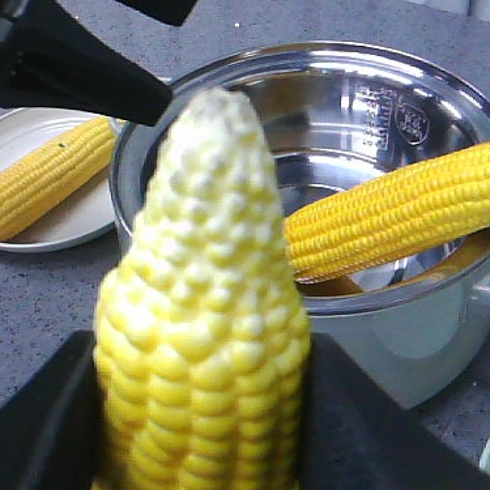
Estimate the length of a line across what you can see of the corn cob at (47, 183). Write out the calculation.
Actual size ~ 4.6 cm
Endpoints: (29, 154), (59, 201)
Size in pixels = sqrt((59 - 29)**2 + (201 - 154)**2) = 56 px
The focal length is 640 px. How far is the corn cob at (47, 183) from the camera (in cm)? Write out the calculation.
Distance = focal length * actual size / size in pixels = 640 * 4.6 / 56 = 52.6 cm
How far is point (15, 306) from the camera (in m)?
0.49
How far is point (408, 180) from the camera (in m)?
0.34
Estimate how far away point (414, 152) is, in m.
0.44
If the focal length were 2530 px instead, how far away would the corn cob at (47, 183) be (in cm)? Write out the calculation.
Distance = focal length * actual size / size in pixels = 2530 * 4.6 / 56 = 207.8 cm
